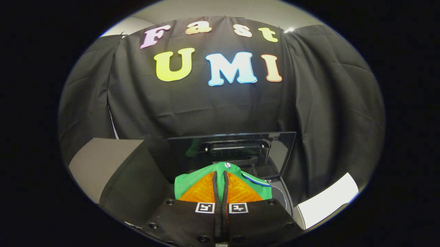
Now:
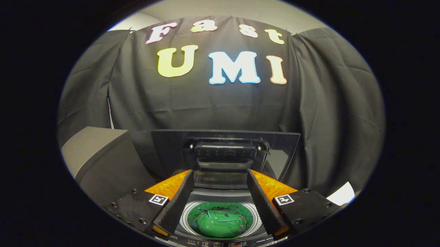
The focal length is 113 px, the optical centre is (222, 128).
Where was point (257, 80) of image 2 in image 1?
[255, 80]
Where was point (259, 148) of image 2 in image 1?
[262, 146]
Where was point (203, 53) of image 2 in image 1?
[200, 55]
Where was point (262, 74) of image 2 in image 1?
[258, 74]
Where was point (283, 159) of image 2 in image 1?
[283, 152]
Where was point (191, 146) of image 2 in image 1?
[206, 149]
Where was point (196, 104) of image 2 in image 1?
[198, 106]
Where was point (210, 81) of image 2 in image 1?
[209, 83]
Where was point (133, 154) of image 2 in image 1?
[152, 162]
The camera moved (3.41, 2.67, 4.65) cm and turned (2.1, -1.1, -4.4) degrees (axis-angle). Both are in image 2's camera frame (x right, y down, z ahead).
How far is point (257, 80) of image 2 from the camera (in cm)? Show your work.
Match in image 1: (255, 80)
Lens distortion: too large to triangulate
Estimated depth ≈ 72.7 cm
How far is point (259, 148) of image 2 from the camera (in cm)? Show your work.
Match in image 1: (262, 146)
Lens distortion: too large to triangulate
Estimated depth ≈ 23.9 cm
